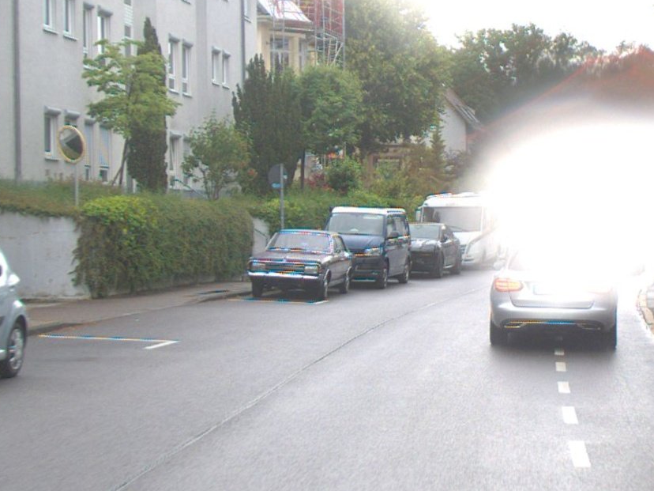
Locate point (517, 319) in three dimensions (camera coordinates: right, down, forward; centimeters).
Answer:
(247, 92, 1637)

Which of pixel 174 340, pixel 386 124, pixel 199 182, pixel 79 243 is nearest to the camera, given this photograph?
pixel 174 340

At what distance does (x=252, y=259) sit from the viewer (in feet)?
113

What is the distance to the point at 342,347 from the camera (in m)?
17.4

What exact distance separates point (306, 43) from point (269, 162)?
640 inches

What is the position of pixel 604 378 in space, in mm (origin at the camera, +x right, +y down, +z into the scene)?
(3080, 1414, 13973)

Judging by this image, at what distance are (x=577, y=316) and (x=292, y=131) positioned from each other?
25081 millimetres

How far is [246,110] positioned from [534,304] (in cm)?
2530

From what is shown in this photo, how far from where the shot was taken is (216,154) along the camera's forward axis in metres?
34.0

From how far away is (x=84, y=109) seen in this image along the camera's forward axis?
32151 millimetres

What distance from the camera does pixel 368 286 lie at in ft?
115

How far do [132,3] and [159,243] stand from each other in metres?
12.9

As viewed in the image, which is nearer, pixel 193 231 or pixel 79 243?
pixel 79 243

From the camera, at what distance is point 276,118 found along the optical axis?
40.4 metres

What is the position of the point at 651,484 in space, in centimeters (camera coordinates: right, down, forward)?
(206, 145, 797)

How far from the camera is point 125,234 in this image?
2606cm

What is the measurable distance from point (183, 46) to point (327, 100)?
194 inches

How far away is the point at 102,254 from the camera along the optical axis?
25309 millimetres

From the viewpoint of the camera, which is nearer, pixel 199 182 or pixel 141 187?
pixel 141 187

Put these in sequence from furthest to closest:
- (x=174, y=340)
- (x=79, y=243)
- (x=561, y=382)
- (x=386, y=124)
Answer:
1. (x=386, y=124)
2. (x=79, y=243)
3. (x=174, y=340)
4. (x=561, y=382)

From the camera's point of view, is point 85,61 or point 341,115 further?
point 341,115

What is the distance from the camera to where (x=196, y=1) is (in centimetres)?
4142

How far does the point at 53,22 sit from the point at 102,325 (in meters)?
12.6
